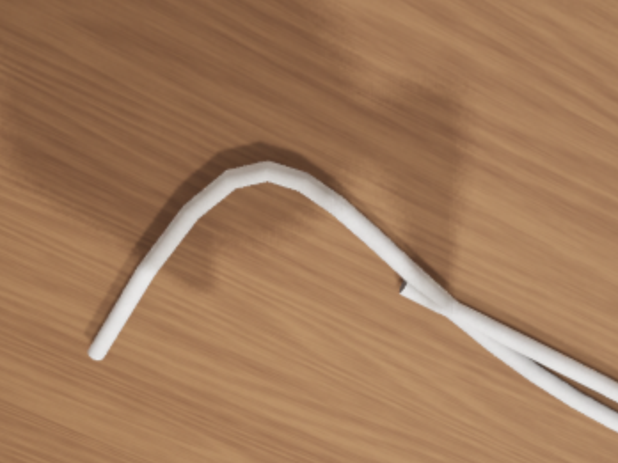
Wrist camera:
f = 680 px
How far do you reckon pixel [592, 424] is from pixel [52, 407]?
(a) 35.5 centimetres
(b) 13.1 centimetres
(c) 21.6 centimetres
c
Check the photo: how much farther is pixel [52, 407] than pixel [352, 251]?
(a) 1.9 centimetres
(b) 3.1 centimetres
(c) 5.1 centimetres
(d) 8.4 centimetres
c
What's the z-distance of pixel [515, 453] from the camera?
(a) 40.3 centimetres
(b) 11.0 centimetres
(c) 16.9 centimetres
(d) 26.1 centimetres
d
